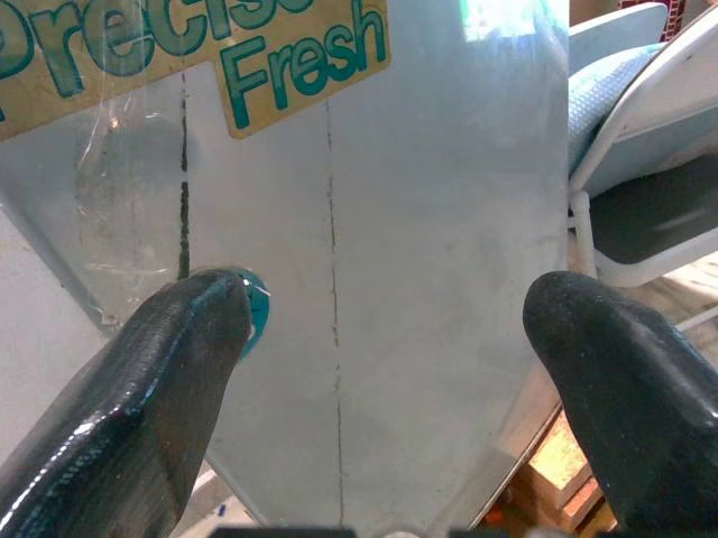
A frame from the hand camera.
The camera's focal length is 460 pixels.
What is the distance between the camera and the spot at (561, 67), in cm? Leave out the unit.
42.5

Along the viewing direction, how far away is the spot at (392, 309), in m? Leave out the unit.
0.346

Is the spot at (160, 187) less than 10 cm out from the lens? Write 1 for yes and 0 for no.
0

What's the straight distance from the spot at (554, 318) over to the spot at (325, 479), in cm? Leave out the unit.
32.2

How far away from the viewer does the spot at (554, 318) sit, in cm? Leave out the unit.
8.7

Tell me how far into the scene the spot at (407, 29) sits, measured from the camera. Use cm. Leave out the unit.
27.3

